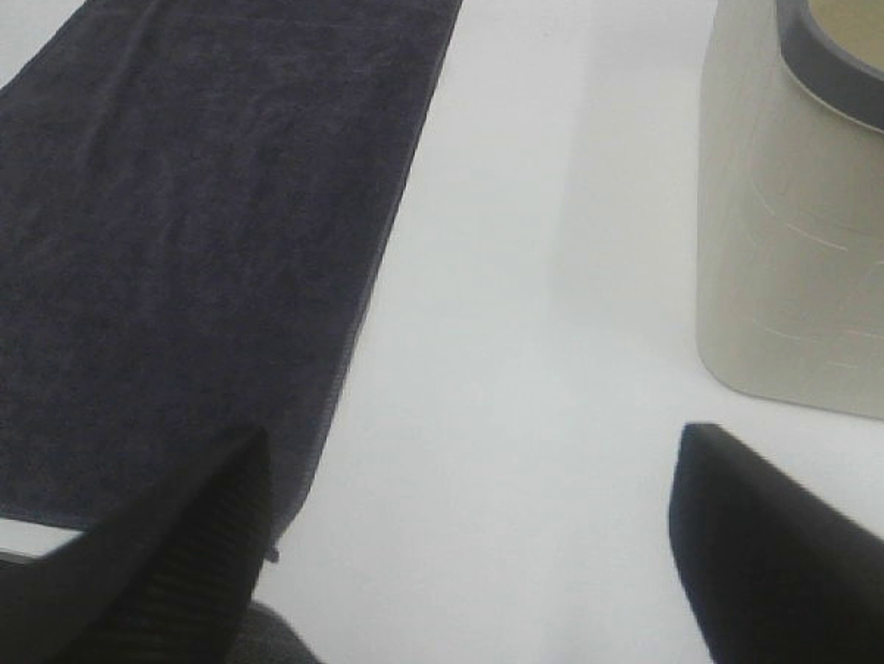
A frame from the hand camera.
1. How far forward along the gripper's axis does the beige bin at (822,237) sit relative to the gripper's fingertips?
18.3cm
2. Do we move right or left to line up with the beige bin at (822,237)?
right
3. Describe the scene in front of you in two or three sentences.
A dark cloth is spread out flat on the left side of a white surface, and a beige container with a grey rim stands at the upper right, partly out of view. The white surface between them is empty. Your dark gripper fingers show at the bottom of the view.
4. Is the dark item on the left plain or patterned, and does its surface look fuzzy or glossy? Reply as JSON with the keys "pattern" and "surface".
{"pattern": "plain", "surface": "fuzzy"}
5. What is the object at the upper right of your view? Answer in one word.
Bin
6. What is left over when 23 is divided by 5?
The remainder is 3.
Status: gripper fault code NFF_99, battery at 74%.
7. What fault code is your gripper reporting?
Fault code NFF_99
